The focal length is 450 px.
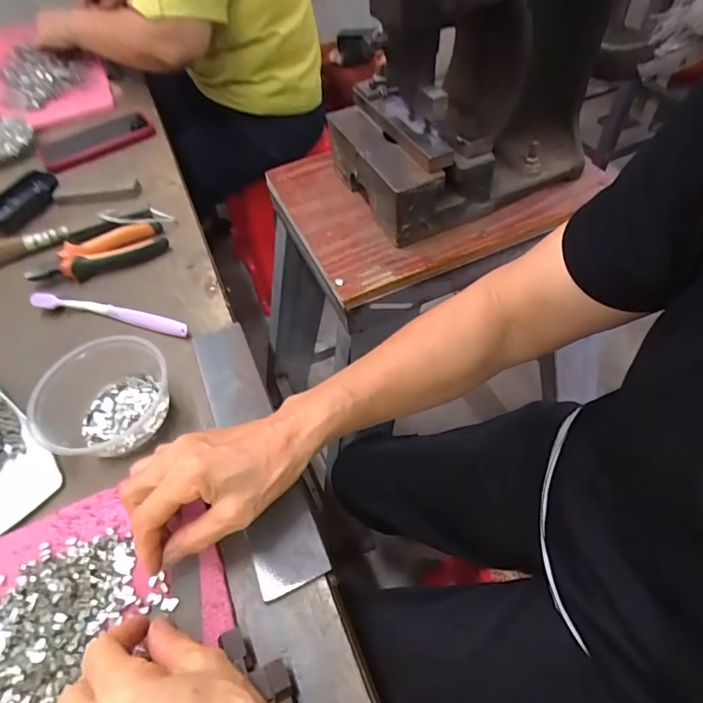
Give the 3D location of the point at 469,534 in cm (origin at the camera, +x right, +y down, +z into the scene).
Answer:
(14.4, 22.3, 55.2)

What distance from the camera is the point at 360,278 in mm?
529

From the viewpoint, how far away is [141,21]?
2.411 ft

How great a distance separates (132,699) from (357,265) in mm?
441

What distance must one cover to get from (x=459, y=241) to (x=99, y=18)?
2.341ft

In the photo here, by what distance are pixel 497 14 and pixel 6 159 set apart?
0.72 metres

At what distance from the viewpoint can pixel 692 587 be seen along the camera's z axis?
25.1 cm

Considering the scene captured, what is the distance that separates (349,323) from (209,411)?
216mm

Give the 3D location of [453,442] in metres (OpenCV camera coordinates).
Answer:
(0.134, 0.119, 0.591)

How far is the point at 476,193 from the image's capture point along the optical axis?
54.3 centimetres

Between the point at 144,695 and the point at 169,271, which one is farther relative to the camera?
the point at 169,271

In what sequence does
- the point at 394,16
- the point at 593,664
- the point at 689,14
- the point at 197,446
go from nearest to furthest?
the point at 197,446 → the point at 593,664 → the point at 689,14 → the point at 394,16

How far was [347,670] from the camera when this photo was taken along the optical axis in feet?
0.92

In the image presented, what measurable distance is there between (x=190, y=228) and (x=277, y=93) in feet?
1.91

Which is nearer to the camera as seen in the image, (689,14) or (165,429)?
(165,429)

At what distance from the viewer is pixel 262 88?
0.94 meters

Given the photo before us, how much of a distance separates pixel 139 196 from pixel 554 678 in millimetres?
695

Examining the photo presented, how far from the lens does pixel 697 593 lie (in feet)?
0.81

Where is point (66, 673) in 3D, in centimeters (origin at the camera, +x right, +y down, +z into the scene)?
(-17.6, 19.9, 27.8)

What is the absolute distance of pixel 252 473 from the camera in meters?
0.29

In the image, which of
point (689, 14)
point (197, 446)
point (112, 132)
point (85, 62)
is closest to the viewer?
point (197, 446)

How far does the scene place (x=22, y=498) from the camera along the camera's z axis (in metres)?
0.36

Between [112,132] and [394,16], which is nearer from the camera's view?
[394,16]
